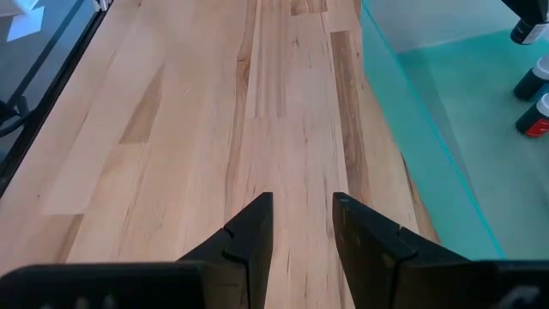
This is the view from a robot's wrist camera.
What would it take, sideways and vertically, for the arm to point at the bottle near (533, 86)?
Move 18.7cm right and 3.1cm up.
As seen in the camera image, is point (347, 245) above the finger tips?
No.
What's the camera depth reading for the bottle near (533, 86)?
Roughly 21.6cm from the viewpoint.
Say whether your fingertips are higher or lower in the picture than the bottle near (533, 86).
The fingertips are lower in the picture.
